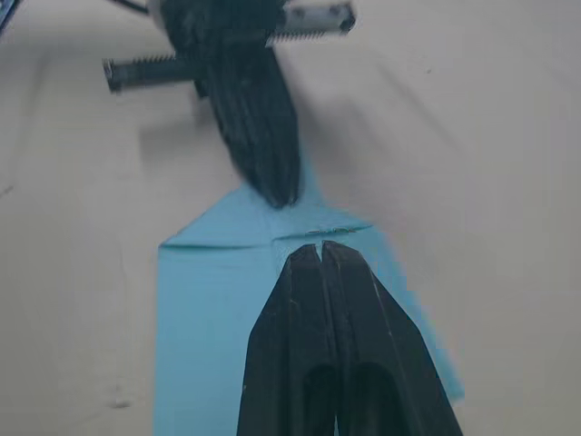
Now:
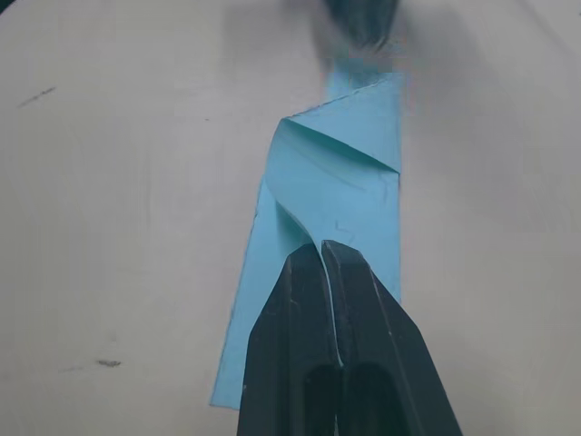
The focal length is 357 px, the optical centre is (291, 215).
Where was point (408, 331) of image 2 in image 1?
on the gripper
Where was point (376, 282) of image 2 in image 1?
on the gripper
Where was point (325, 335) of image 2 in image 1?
on the gripper
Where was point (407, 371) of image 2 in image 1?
on the gripper
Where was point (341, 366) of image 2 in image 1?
on the gripper
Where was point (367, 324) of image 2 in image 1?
on the gripper
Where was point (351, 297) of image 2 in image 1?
on the gripper
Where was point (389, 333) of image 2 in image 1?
on the gripper
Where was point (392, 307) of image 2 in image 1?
on the gripper
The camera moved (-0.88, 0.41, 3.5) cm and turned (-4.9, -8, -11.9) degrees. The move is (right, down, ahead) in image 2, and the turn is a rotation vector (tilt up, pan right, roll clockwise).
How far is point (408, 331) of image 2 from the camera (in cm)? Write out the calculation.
In image 1: it moves with the camera, so can't triangulate
Depth by eye ~ 6.6 cm
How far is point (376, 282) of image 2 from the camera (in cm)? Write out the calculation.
In image 1: it moves with the camera, so can't triangulate
Depth by eye ~ 7.4 cm
